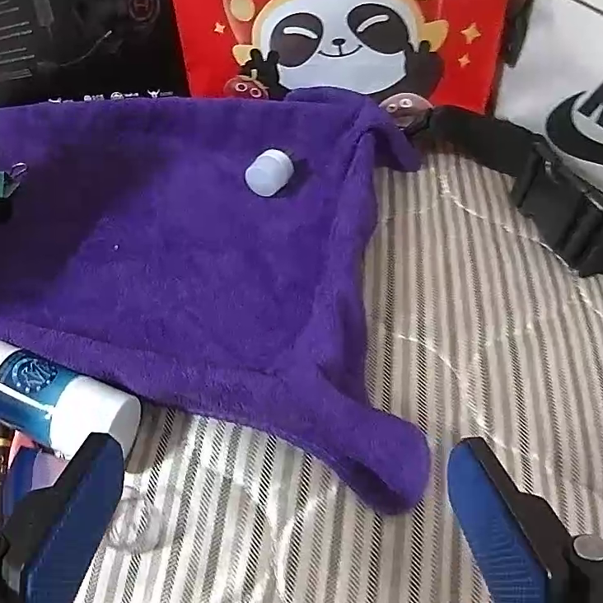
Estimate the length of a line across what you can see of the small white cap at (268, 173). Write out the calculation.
True size ≈ 3.0 cm
Opposite edges: (252, 190), (287, 155)
Size in the image = √((287 − 252)² + (190 − 155)²) = 49 px
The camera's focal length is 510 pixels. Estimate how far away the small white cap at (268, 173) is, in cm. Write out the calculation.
Distance = focal length × true size / size in the image = 510 × 3.0 / 49 = 31.2 cm
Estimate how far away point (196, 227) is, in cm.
29.3
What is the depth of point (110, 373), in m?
0.20
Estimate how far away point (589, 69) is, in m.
0.25
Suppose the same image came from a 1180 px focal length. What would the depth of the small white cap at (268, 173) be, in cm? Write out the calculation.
Distance = focal length × true size / size in the image = 1180 × 3.0 / 49 = 72.2 cm
